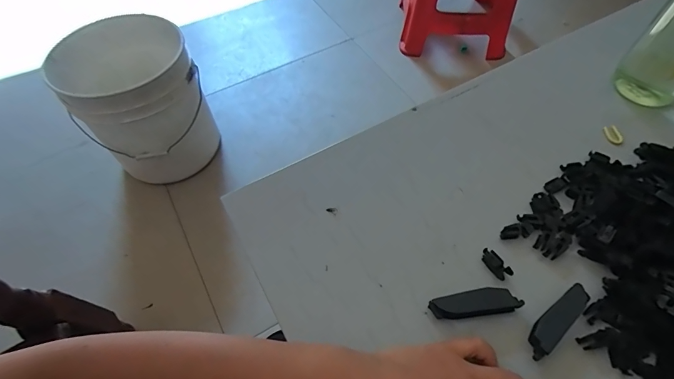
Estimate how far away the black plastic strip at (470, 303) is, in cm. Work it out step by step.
Edge pixels: (432, 312), (522, 300)
Real size ≈ 7.6 cm
Size in pixels = √((522 − 432)² + (312 − 300)²) = 91 px
Focal length ≈ 370 px
Depth = focal length × real size / size in pixels = 370 × 7.6 / 91 = 30.9 cm
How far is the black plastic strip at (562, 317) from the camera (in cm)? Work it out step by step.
Edge pixels: (585, 290), (532, 357)
Real size ≈ 6.9 cm
Size in pixels = √((585 − 532)² + (357 − 290)²) = 85 px
Depth = focal length × real size / size in pixels = 370 × 6.9 / 85 = 30.0 cm
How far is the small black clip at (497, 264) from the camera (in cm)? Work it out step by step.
Edge pixels: (485, 248), (512, 275)
Real size ≈ 3.4 cm
Size in pixels = √((512 − 485)² + (275 − 248)²) = 38 px
Depth = focal length × real size / size in pixels = 370 × 3.4 / 38 = 33.1 cm
